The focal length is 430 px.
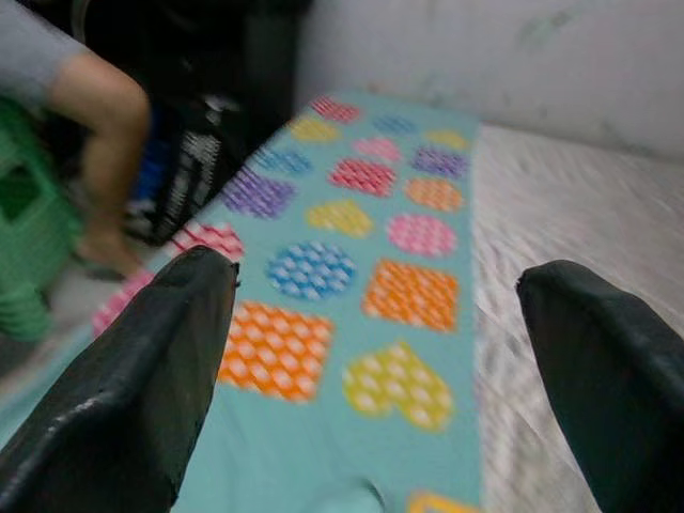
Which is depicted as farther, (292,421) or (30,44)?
(30,44)

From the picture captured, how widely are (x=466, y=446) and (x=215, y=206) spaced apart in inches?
21.75

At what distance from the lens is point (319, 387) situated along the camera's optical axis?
0.50 metres

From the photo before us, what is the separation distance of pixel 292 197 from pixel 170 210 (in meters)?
0.54

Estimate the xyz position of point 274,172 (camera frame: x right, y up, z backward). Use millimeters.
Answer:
(-143, 165, -901)

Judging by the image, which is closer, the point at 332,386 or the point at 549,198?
the point at 332,386

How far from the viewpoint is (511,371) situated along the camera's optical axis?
55.5cm

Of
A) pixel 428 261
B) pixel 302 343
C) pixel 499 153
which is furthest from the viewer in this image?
pixel 499 153

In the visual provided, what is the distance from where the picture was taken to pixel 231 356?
0.52m

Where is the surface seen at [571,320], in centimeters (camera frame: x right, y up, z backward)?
(4.2, -1.3, -8.1)

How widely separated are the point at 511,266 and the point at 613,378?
2.365 ft

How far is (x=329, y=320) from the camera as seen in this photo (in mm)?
588

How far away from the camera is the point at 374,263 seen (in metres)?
0.70

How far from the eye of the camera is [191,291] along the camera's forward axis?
75 mm

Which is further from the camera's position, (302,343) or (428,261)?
(428,261)

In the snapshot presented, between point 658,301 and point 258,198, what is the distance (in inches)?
27.92

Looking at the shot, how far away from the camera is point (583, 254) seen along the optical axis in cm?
80.3

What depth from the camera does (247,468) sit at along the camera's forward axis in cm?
41.0

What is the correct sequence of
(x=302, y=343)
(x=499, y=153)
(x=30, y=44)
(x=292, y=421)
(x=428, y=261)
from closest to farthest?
(x=292, y=421) < (x=302, y=343) < (x=428, y=261) < (x=30, y=44) < (x=499, y=153)

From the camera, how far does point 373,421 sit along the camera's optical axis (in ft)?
1.54

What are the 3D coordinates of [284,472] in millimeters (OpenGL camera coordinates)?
(-55, -208, -409)

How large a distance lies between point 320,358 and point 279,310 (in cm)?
9.8

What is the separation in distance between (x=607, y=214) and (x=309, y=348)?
0.77 metres
